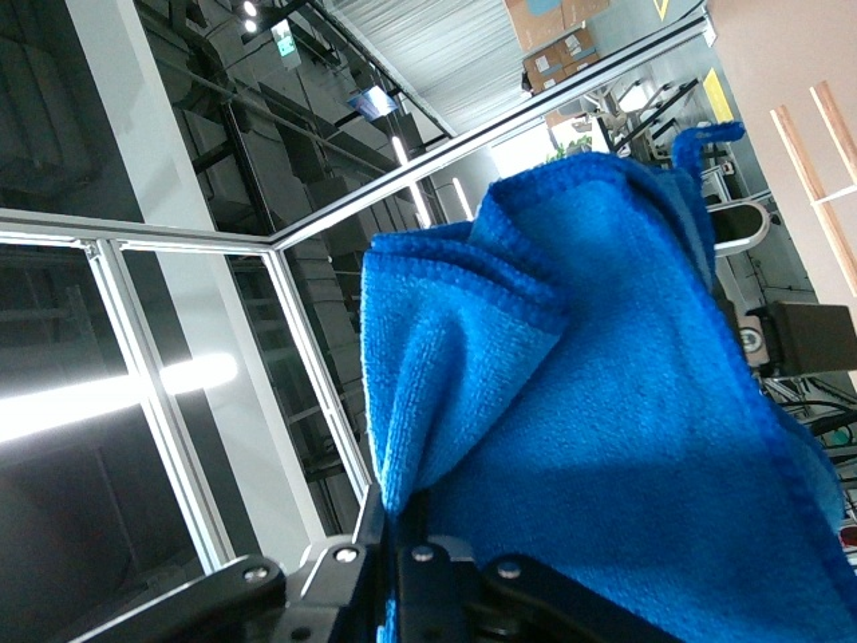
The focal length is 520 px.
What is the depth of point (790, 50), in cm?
74.4
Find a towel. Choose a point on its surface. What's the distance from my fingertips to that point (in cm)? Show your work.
Where the fingertips would meet: pixel (397, 512), depth ≈ 16.4 cm
Towel: pixel (615, 402), depth ≈ 14.5 cm
Ahead = object depth - fingertip depth = 14.5 - 16.4 = -1.9 cm
Right of the fingertips ≈ 6.2 cm
Down from the fingertips ≈ -3.8 cm
Straight-line distance = √(ahead² + right² + down²) = √((-1.9)² + 6.2² + (-3.8)²) = 7.5 cm
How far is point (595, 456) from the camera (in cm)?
14.4
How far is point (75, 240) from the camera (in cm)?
93.6
